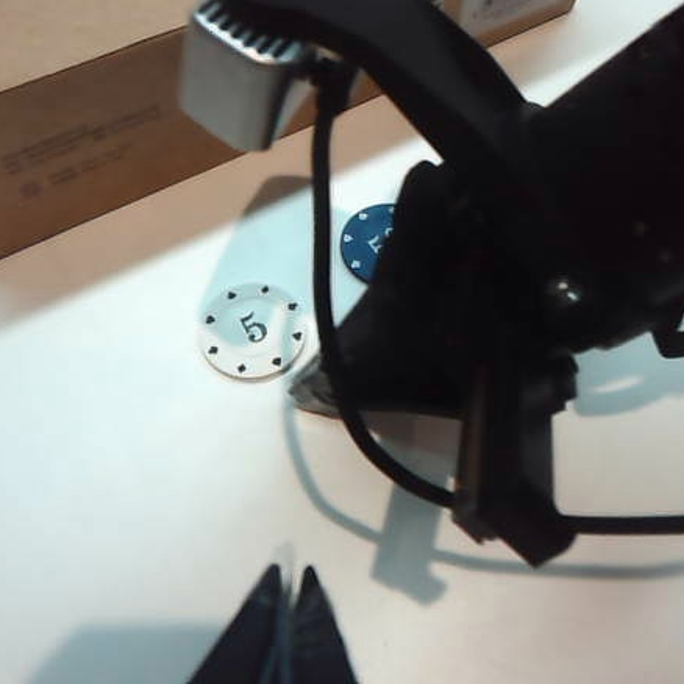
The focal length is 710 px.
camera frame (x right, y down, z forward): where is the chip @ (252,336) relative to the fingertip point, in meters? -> (-0.028, -0.029, 0.157)
